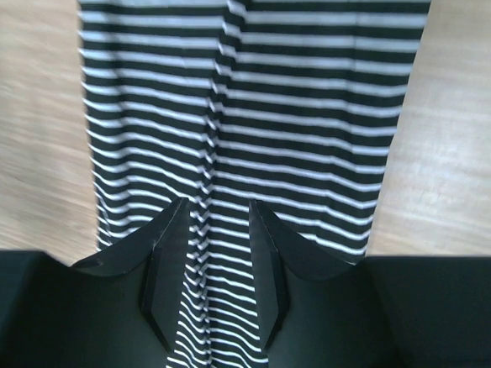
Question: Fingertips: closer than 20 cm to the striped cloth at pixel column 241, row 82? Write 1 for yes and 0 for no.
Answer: 1

